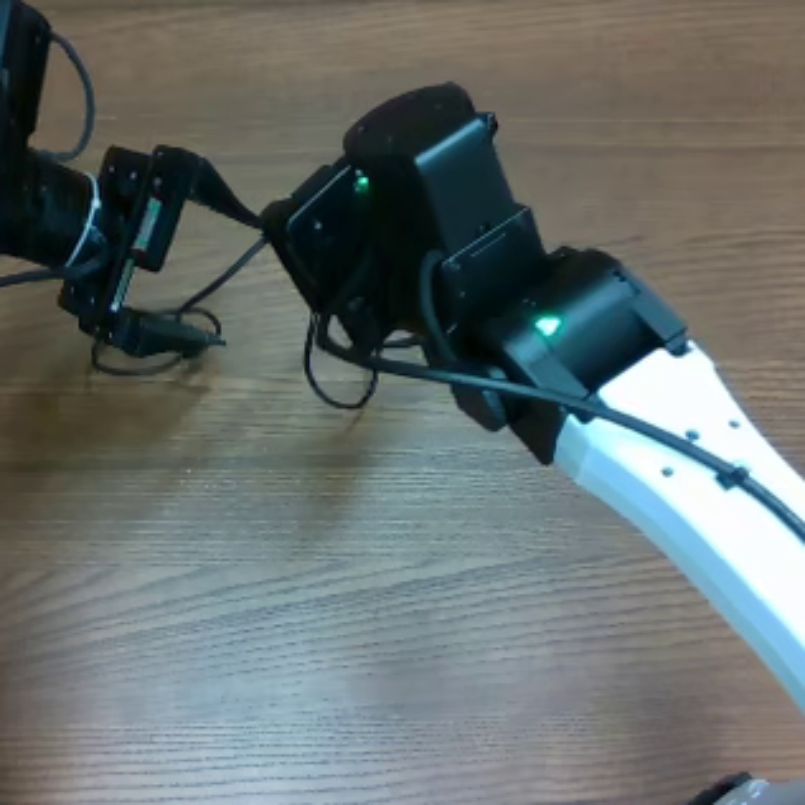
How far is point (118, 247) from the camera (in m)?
0.647
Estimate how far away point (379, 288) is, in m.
0.587
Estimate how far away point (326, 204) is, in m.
0.615
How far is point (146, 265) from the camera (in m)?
0.654
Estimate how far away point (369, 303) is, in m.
0.602
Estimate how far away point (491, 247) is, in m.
0.518
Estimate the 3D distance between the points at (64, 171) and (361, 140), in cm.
19.3
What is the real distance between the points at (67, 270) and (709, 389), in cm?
35.2
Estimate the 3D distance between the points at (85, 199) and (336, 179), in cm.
13.8
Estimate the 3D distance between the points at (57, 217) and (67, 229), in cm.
0.9
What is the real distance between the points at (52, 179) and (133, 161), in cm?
5.3
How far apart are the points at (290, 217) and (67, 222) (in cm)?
12.2
